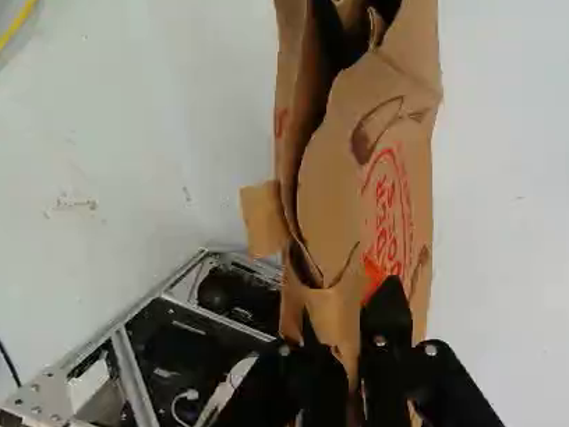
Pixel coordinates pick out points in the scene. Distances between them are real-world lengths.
The vector from the point at (472, 409) to the point at (452, 39) has a length of 79.6 cm.
The point at (28, 165) and the point at (346, 343) sit about 104.7 cm from each other.
Of the point at (200, 324) and the point at (248, 52), the one nearer the lens is the point at (200, 324).
The point at (472, 409) is at a depth of 9.2 cm.
Between the point at (346, 343) and the point at (526, 422), the one that lies farther from the camera is the point at (526, 422).
Of the point at (452, 39) and the point at (28, 165), the one with the larger depth is the point at (28, 165).
